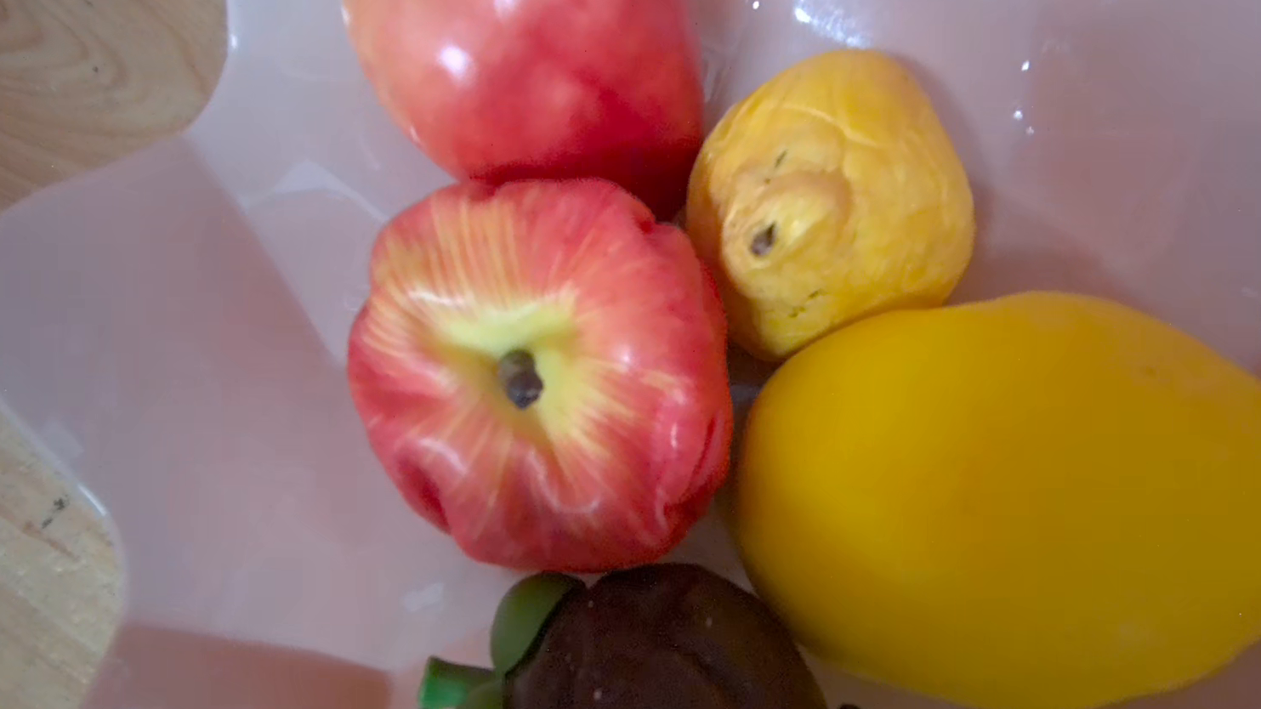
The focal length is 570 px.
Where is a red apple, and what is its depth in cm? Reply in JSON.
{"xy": [540, 386], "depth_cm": 8.8}
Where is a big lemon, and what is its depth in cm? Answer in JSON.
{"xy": [1044, 509], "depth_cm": 7.5}
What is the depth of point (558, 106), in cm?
9.7
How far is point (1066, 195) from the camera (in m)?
0.117
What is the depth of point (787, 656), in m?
0.086
